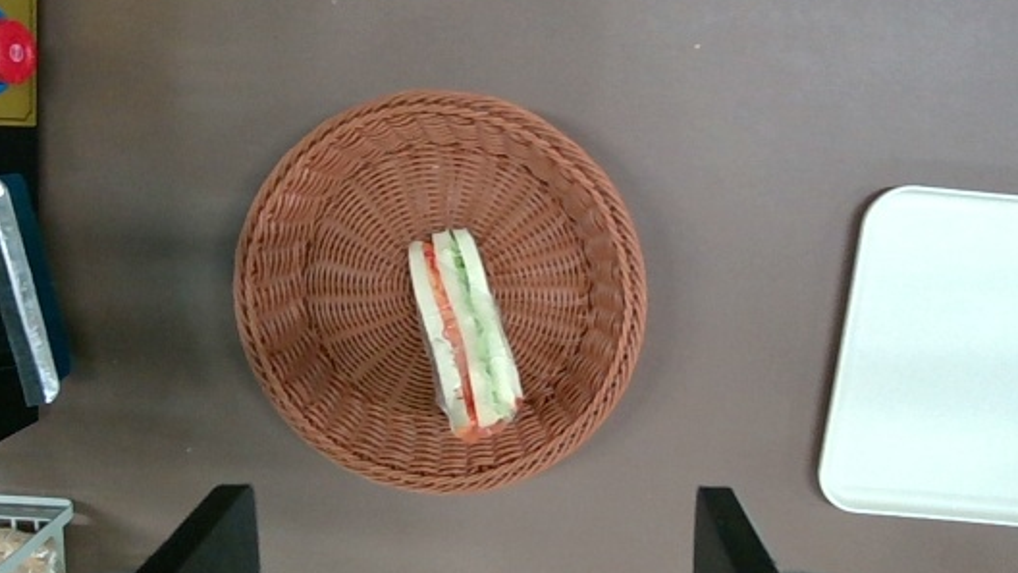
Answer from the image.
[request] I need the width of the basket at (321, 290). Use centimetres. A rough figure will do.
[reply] 29 centimeters.
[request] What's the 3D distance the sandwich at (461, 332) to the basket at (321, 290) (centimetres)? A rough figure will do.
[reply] 14 centimeters.
